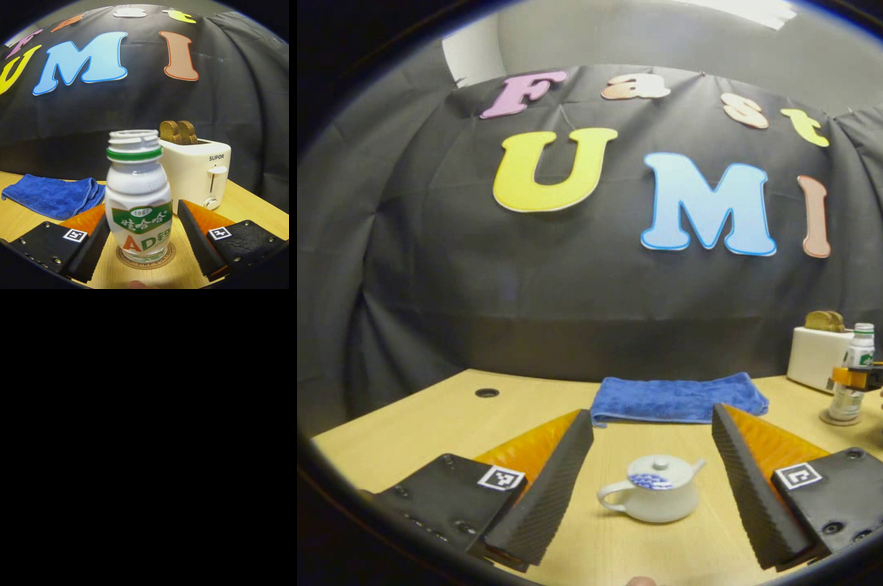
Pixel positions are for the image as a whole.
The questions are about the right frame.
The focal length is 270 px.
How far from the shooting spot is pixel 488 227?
68.8 centimetres

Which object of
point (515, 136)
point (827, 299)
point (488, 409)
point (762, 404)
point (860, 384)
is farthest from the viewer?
point (515, 136)

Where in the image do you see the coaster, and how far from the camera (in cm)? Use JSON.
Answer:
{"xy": [831, 421], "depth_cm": 25.7}

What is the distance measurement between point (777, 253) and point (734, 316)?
24.7 cm

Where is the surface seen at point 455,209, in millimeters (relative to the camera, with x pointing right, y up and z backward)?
(-440, 291, -707)

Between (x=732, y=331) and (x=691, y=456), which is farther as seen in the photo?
(x=732, y=331)

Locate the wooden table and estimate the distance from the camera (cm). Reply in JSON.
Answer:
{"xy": [451, 415], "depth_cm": 41.4}

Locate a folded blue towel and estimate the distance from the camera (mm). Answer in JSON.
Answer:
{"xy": [674, 396], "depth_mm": 463}

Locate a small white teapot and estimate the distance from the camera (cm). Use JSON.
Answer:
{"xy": [653, 489], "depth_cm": 16.1}

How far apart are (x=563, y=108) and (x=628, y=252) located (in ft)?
2.124

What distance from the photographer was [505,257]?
680 mm

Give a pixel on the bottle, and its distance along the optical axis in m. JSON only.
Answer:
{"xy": [863, 350], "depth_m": 0.235}

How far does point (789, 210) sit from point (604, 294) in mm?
618

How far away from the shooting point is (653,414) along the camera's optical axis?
16.20 inches

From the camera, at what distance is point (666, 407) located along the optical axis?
418mm

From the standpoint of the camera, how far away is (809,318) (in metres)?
0.496

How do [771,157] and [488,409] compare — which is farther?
[771,157]

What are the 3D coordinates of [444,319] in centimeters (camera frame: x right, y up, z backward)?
(-45.7, -8.6, -71.5)

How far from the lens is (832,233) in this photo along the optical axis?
545mm

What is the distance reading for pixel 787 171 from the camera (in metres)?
0.568

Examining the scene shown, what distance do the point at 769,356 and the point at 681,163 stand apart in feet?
2.206

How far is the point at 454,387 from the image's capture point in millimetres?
566
